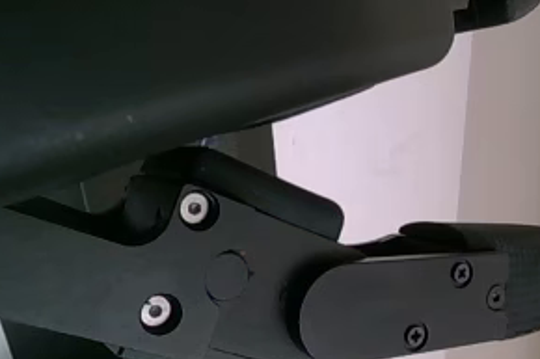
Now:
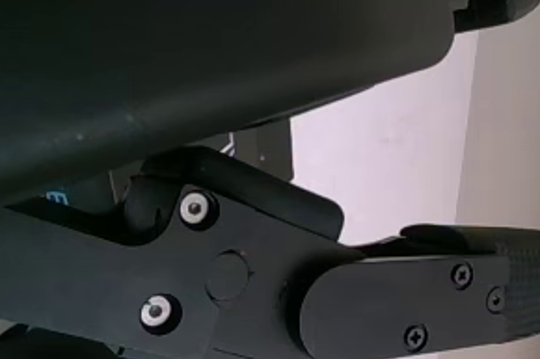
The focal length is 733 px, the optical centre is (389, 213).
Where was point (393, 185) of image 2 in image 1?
[392, 210]
